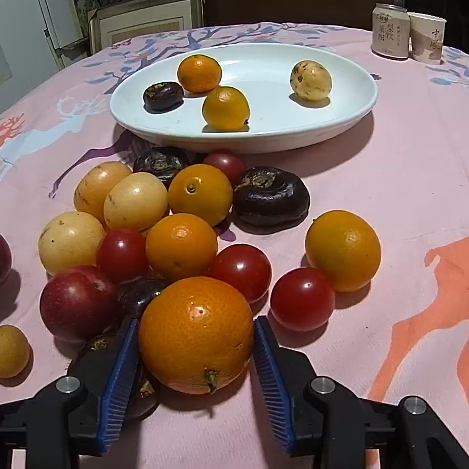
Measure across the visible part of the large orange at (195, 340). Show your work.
Actual span ≈ 4.5 cm
Endpoints: (187, 394), (205, 276)
Span in the image = sqrt((205 - 187)^2 + (394 - 276)^2) = 119 px
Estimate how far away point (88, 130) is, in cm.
32.6
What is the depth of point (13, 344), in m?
0.13
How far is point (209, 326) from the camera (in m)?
0.10
